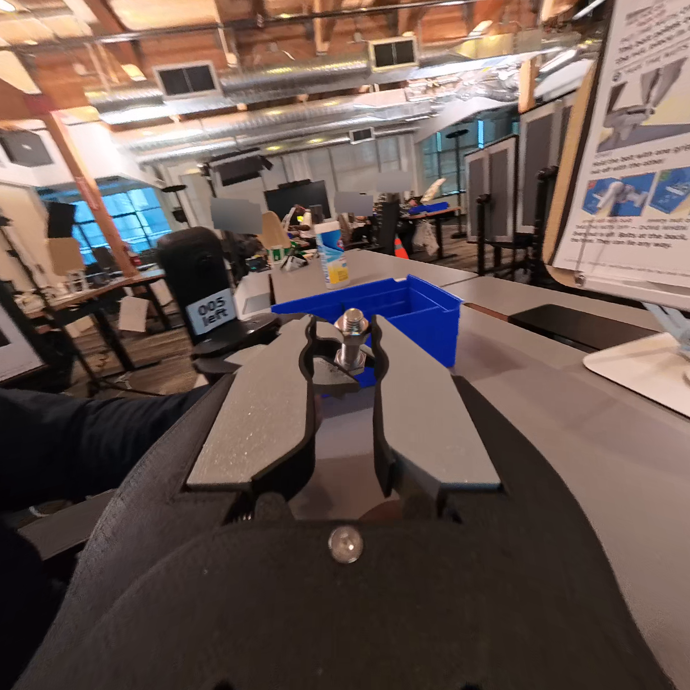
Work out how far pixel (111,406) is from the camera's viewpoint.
roughly 34.8 cm
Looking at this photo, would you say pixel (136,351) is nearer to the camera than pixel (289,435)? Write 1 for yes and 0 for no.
0
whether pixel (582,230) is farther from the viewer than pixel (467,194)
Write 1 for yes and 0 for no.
0
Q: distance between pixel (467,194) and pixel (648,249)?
roughly 102.2 cm
